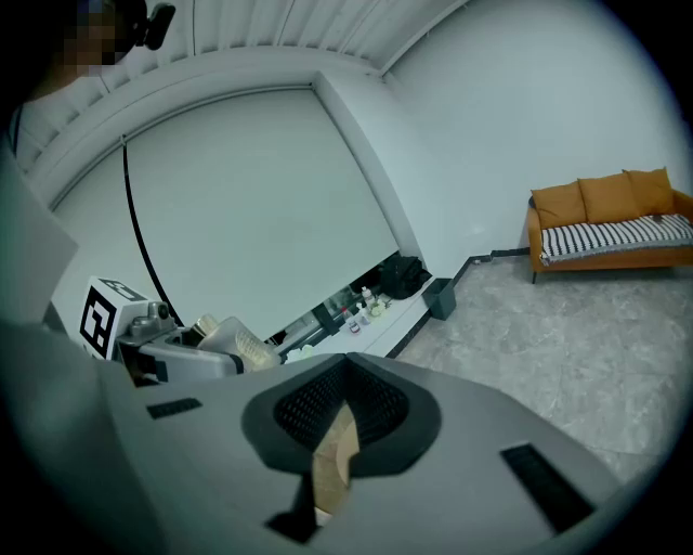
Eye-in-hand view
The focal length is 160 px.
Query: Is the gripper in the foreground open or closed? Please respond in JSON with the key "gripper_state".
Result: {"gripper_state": "closed"}
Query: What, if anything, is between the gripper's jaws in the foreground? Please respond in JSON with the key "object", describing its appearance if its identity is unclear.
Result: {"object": "a tan or beige item of unclear identity"}
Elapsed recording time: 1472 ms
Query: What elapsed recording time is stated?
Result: 1472 ms
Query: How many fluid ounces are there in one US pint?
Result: 16 fluid ounces
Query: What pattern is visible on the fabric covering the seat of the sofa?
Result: The fabric has a pattern of black and white stripes.
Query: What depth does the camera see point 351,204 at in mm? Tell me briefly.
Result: Close to 1261 mm.
